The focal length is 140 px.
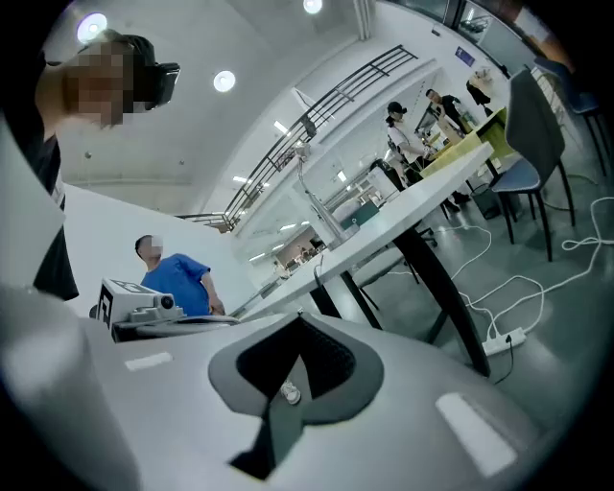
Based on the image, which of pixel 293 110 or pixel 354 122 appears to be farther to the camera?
pixel 293 110

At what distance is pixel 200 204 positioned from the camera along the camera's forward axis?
5.304 m

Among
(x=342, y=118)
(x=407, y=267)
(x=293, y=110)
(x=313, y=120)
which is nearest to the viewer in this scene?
(x=407, y=267)

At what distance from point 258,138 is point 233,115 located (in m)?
1.531

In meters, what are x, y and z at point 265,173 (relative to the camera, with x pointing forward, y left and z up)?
(3.931, 1.103, 2.038)

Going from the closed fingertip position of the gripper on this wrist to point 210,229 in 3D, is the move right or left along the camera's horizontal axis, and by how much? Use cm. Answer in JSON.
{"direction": "left", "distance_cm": 155.5}

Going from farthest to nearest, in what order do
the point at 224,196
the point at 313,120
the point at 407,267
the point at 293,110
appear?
the point at 224,196, the point at 293,110, the point at 313,120, the point at 407,267

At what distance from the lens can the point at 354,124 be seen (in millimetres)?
2551

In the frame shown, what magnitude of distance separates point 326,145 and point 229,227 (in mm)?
3997

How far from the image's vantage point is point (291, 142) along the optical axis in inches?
145.13

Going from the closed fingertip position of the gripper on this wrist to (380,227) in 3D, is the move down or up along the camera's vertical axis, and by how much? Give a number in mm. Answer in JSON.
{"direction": "up", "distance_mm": 81}

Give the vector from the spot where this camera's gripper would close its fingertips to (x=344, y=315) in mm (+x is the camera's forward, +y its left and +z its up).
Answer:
(1341, -460, -742)

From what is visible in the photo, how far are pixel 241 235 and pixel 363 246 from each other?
185.76 inches

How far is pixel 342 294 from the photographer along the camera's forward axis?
2008 millimetres

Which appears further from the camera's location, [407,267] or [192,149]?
[192,149]

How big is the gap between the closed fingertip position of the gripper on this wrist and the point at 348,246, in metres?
0.247

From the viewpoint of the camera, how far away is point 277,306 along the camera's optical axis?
0.285 meters

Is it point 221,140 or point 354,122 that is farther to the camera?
point 221,140

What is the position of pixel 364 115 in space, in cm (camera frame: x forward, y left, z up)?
(242.0, -132.5, 277.3)

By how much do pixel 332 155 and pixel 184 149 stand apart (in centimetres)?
467.1

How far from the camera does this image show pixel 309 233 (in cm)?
774.5

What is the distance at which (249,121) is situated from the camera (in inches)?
138.59

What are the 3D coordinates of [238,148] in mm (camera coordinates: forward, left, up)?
(4030, 2113, 3100)

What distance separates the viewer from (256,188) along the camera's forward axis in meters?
4.231

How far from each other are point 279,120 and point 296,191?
11.554 ft

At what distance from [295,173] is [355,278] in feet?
9.994

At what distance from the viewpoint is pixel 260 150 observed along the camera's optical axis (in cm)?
537.6
